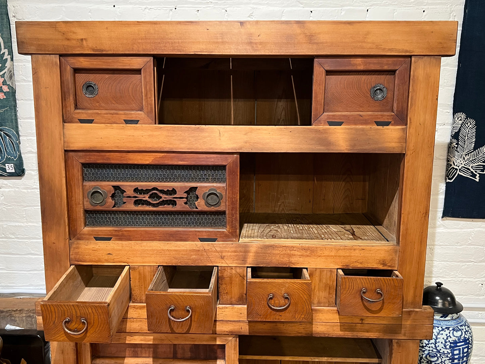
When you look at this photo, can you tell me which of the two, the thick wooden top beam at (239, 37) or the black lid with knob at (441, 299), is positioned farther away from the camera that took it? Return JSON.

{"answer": "black lid with knob"}

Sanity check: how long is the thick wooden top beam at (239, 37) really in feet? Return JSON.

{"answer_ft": 4.2}

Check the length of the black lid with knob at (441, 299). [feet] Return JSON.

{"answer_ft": 0.5}

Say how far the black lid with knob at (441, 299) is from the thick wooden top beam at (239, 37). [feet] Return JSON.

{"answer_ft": 3.8}

